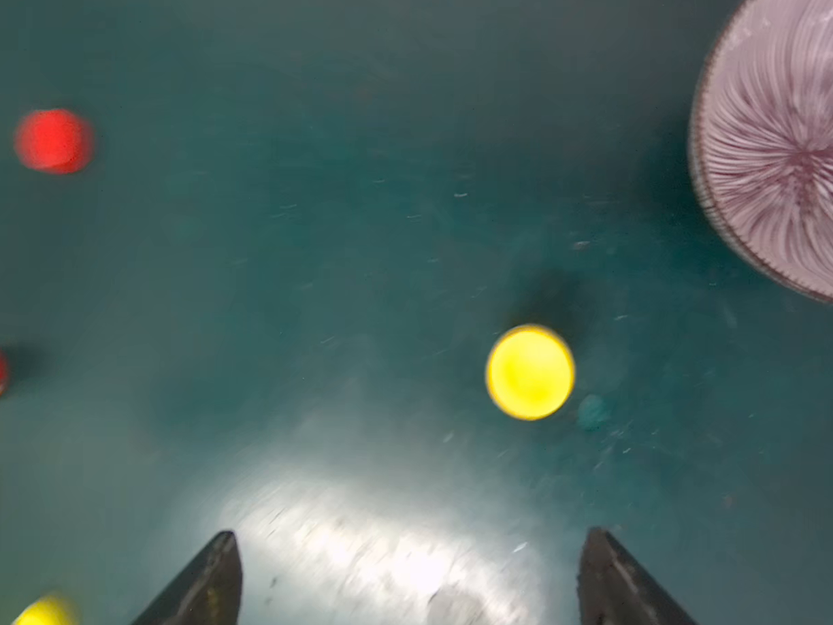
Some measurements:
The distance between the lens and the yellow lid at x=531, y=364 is 0.183 metres.
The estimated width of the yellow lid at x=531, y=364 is 0.033 metres.
